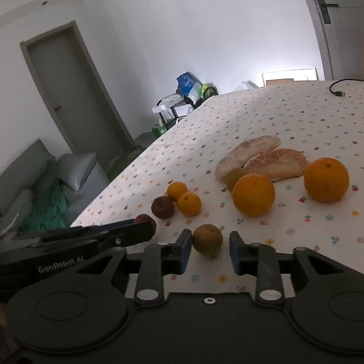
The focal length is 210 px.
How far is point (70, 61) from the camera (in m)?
1.79
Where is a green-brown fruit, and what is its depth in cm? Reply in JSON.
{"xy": [206, 238], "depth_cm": 14.4}
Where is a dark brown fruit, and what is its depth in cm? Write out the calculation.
Position in the image: (162, 207)
Endpoints: (161, 219), (163, 196)
Apparent size = √((163 − 161)² + (219 − 196)²) = 23 px
True size ≈ 2.6 cm
Distance = focal length × true size ÷ apparent size = 210 × 2.6 ÷ 23 = 23.7 cm
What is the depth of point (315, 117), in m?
0.29
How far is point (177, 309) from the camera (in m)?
0.05
